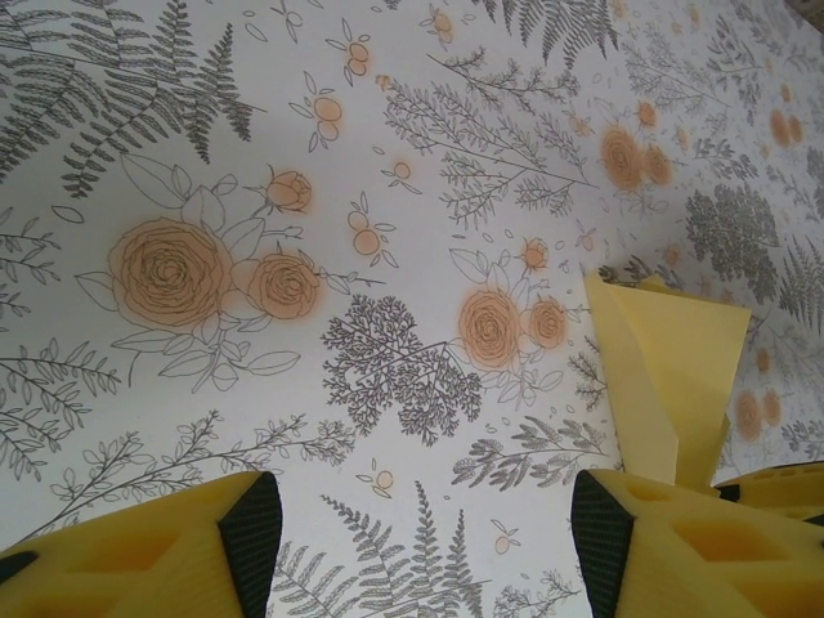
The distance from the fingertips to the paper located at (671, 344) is 9.2 in.
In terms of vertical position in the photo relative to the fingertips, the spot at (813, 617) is further down.
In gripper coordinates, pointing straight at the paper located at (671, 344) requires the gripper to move down.
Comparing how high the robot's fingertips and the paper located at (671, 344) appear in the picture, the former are lower.
